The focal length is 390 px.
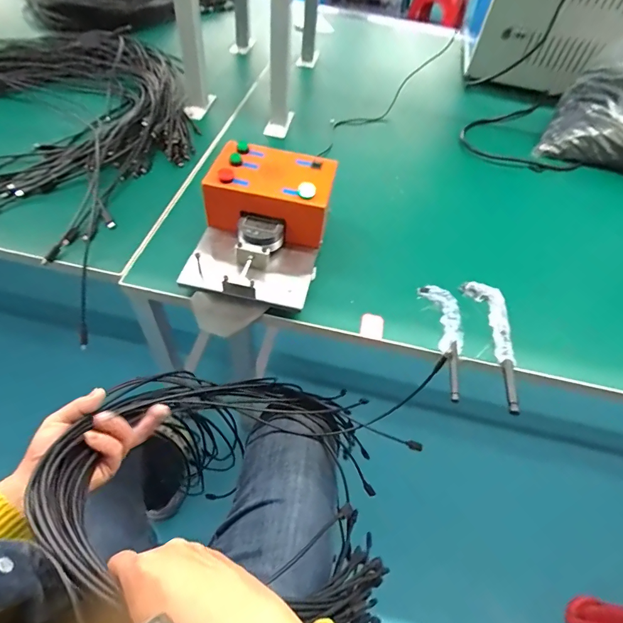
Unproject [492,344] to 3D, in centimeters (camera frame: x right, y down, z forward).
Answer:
(21.7, 4.0, 46.7)

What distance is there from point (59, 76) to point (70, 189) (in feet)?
1.247

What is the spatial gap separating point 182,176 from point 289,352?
0.708m

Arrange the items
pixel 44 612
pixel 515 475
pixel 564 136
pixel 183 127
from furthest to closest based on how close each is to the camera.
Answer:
pixel 515 475 → pixel 564 136 → pixel 183 127 → pixel 44 612

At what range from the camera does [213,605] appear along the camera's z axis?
22.3cm

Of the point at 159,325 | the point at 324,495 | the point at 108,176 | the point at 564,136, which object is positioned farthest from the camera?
the point at 159,325

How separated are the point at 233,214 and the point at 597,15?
0.968 metres

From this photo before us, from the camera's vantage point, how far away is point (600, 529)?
4.492ft

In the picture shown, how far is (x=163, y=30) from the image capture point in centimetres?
106.3

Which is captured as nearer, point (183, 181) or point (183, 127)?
point (183, 181)

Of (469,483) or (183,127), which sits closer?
(183,127)

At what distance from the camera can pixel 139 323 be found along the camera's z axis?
1228mm

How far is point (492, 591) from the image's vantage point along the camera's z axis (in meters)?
1.481

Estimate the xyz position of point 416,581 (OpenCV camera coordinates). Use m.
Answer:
(0.418, 1.081, 1.555)

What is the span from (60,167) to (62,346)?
1.056m

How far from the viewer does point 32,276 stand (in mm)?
1332

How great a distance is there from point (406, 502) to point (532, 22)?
1611 mm

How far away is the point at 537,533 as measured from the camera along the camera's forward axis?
1444 millimetres

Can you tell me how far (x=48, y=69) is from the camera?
758 millimetres

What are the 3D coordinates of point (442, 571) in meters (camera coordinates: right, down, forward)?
(0.520, 1.031, 1.545)

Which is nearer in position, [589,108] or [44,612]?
[44,612]

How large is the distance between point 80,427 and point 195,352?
91.8cm

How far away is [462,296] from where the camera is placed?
520mm
